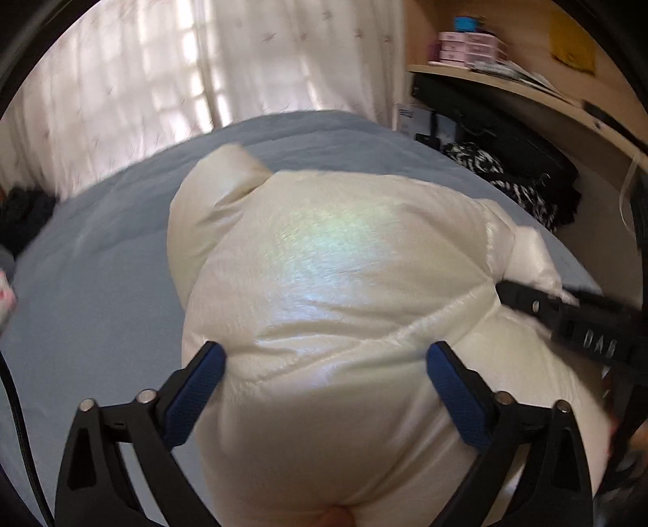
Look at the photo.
Out of the point at column 429, row 197 and the point at column 484, row 357, closest to the camera is the point at column 484, row 357.
From the puffy jacket seen at column 324, row 283 to the point at column 484, row 357 it is eighty-eight millimetres.
A straight line from the point at column 273, row 314 to the point at column 216, row 333 would be thirty-two millimetres long.
